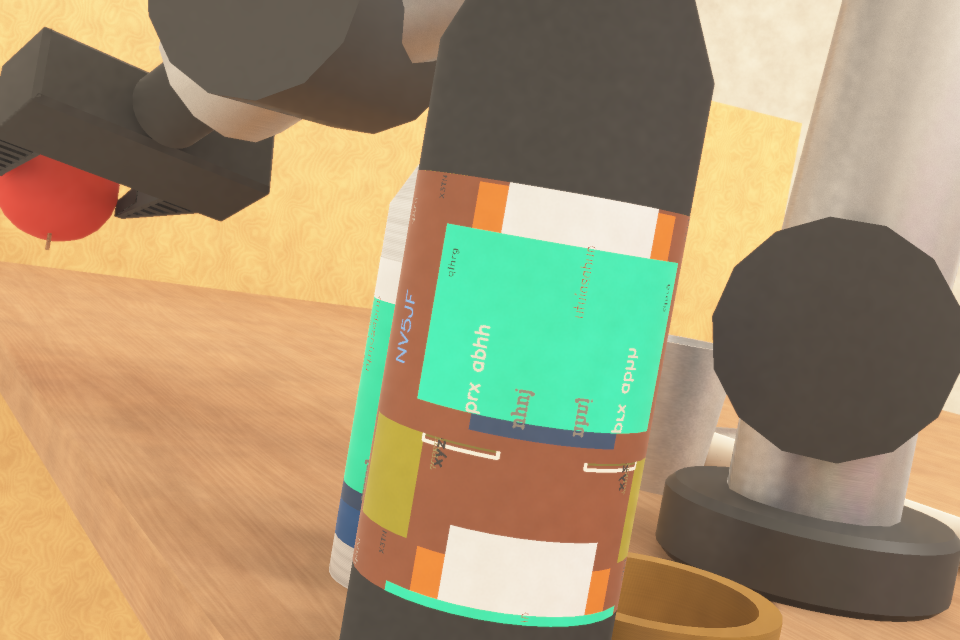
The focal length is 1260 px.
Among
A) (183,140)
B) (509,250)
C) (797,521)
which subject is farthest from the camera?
(183,140)

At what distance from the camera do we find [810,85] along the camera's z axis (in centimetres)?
319.9

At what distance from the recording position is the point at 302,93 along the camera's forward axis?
528 millimetres

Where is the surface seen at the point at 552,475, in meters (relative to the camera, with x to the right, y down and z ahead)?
(0.018, 0.039, 0.317)

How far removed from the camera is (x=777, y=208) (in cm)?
191.2

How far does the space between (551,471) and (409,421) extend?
0.130 ft

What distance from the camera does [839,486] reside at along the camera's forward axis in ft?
1.819

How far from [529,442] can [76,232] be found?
0.501 metres

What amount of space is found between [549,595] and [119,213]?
51.8 cm

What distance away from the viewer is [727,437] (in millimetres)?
830

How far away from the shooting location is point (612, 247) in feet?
1.031

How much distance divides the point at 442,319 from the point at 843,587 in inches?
11.27

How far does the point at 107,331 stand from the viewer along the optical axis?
1.004m

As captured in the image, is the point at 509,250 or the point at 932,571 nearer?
the point at 509,250

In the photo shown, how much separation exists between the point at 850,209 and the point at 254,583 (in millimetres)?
299

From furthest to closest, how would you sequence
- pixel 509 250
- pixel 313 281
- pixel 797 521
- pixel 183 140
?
pixel 313 281 → pixel 183 140 → pixel 797 521 → pixel 509 250

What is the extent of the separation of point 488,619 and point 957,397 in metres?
2.925

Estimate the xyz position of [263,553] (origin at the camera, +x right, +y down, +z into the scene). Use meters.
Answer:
(-0.083, 0.089, 0.480)

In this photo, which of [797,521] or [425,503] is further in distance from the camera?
[797,521]

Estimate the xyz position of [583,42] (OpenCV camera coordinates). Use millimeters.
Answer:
(25, -68, 307)

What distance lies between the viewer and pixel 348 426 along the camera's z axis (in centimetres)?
77.4

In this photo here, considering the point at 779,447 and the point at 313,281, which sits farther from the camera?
the point at 313,281

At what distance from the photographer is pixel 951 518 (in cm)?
67.5
